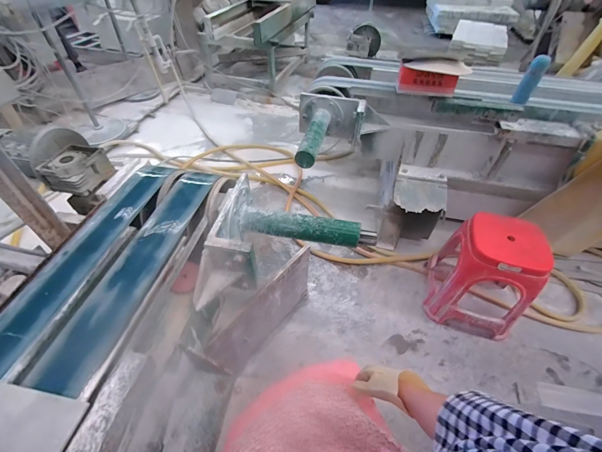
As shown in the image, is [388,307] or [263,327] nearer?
[263,327]

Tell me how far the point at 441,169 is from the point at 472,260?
572 mm

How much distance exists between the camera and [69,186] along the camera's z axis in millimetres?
877

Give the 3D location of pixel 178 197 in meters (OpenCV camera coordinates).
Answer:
(-0.365, -0.084, 0.852)

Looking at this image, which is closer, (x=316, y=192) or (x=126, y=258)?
(x=126, y=258)

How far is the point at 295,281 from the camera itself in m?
1.300

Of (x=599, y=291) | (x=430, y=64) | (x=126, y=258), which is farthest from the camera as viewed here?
(x=599, y=291)

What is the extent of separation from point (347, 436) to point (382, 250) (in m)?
1.232

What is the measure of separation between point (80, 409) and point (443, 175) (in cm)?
164.5

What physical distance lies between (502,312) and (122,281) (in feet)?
5.492

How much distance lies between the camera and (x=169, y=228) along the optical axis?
773 millimetres

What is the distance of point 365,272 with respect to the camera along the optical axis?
5.222ft

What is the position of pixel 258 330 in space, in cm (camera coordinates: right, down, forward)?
(-18.2, 44.6, 122.0)

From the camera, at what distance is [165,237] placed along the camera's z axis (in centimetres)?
75.7

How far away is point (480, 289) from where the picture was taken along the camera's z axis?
1.596 metres

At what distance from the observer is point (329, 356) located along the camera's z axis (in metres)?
1.252

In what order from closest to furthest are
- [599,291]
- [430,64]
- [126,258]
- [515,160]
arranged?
[126,258] → [430,64] → [515,160] → [599,291]

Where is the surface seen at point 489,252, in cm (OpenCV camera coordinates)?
(74.1, 10.3, 113.1)

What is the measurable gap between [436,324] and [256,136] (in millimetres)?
2146

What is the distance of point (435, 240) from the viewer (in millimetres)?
1774

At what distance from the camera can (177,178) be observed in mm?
975

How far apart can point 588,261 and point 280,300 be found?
187.9cm
